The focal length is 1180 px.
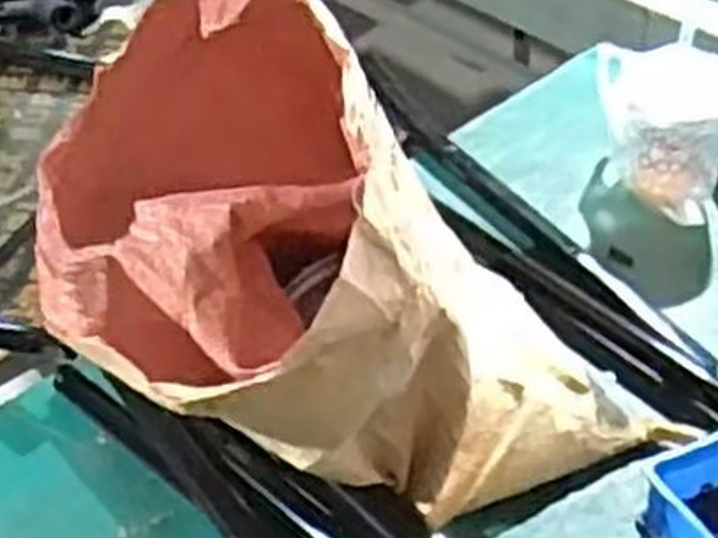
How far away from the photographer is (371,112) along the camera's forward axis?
74.2cm

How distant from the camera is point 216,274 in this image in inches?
27.87

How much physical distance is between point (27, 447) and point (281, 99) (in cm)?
33.5

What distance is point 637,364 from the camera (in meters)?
0.895

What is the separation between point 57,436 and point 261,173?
0.268 m

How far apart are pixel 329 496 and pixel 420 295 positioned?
0.249 m

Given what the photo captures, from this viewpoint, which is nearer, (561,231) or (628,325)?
(628,325)

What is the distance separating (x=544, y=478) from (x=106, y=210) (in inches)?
13.76

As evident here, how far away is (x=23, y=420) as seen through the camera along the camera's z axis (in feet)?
2.945

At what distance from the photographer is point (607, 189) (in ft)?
3.537

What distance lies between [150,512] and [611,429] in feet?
1.082

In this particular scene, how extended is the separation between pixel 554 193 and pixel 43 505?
52.8cm

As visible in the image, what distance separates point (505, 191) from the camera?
1.057m

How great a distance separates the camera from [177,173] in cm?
75.6

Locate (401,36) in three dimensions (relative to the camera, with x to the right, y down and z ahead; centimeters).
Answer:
(9.5, -52.2, 263.8)

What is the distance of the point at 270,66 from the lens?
76.5 centimetres

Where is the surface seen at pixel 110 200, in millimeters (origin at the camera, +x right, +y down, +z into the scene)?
(-156, -43, 730)

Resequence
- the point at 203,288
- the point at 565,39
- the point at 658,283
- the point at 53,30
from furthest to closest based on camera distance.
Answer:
1. the point at 565,39
2. the point at 53,30
3. the point at 658,283
4. the point at 203,288

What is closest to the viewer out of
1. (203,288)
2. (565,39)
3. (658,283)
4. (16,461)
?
(203,288)

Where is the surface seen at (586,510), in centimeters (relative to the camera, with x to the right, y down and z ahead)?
(15.8, 16.8, 82.5)

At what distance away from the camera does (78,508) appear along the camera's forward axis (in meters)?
0.832

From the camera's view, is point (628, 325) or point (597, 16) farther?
point (597, 16)

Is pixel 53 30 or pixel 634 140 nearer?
pixel 634 140
